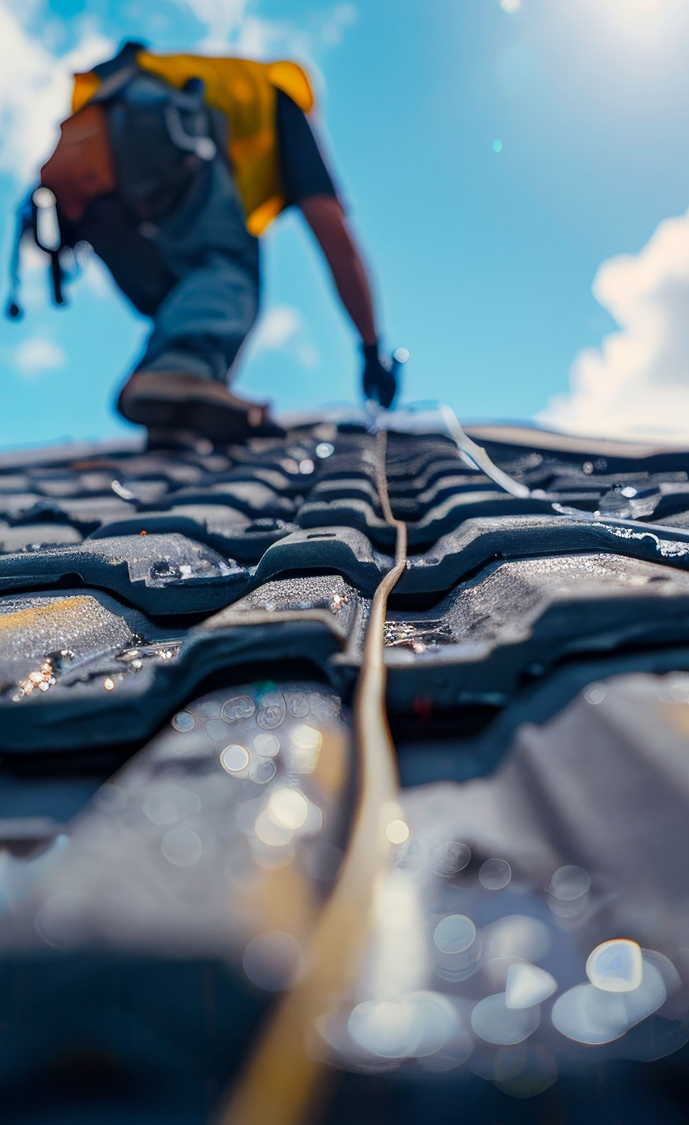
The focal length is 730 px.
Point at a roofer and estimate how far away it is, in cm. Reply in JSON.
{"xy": [195, 218], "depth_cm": 141.3}
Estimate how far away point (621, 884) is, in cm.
34.9
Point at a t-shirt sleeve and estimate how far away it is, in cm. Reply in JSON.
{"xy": [300, 156], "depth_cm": 151.9}
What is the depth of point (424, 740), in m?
0.406
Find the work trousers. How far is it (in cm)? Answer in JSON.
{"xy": [204, 281], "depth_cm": 138.6}
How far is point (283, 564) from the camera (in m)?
0.537
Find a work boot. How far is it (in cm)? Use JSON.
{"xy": [193, 407], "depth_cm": 126.2}
